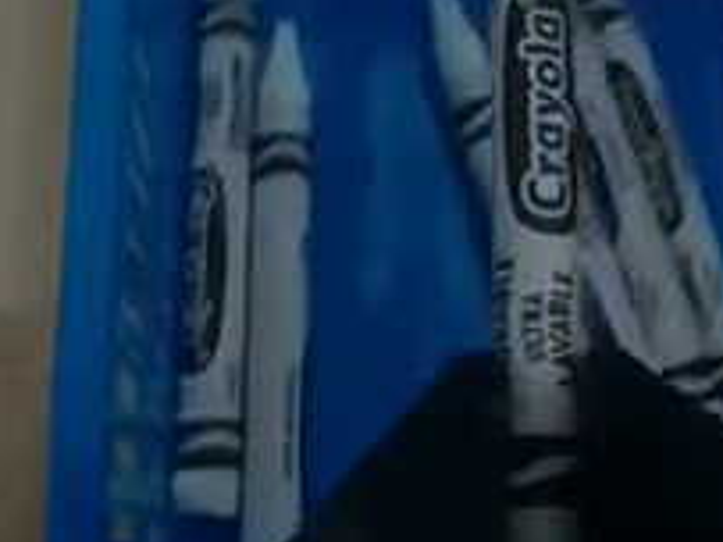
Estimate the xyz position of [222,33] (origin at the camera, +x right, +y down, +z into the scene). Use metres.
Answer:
(-0.020, -0.034, 0.165)

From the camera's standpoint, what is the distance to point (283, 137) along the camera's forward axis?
0.534 ft

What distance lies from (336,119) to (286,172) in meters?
0.01

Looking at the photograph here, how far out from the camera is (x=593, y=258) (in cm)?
16.7

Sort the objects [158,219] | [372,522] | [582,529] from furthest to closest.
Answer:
[158,219] → [582,529] → [372,522]

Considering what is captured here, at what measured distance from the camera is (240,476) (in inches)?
5.95

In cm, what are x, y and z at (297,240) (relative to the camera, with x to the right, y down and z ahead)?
(-0.8, -0.4, 16.0)

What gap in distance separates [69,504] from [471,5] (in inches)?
4.26

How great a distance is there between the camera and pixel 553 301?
0.10 metres

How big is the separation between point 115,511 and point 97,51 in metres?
0.04

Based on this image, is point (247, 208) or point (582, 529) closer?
point (582, 529)

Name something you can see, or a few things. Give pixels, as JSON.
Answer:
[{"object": "grey-white crayon", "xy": [532, 62]}]

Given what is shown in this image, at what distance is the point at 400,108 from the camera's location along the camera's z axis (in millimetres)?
174

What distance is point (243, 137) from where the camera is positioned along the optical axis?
0.16 metres

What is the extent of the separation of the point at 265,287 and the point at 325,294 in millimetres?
12

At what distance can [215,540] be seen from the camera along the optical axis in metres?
0.15

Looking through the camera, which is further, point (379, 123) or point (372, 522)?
point (379, 123)

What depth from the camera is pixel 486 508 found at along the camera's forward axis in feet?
0.24
